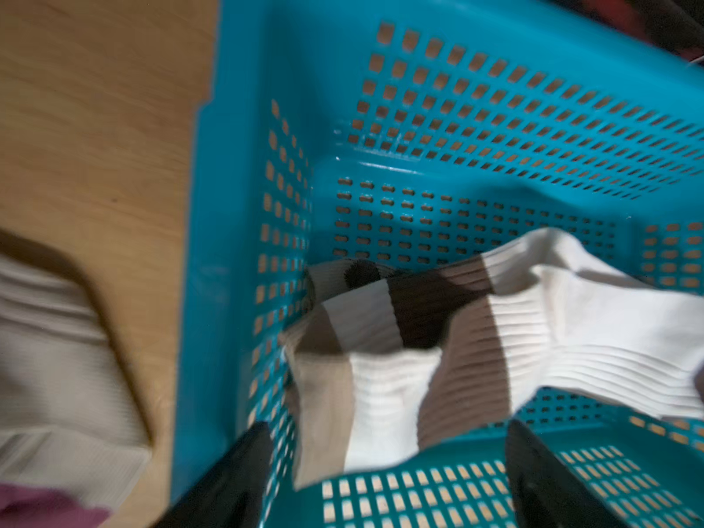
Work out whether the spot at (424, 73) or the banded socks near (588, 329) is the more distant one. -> The banded socks near (588, 329).
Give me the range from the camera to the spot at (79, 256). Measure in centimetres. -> 17.0 centimetres.
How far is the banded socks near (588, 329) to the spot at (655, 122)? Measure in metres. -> 0.112 metres.
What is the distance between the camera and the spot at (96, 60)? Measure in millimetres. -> 170 millimetres.
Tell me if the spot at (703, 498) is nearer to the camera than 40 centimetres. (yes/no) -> Yes.
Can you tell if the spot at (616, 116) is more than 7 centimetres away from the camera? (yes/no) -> Yes.
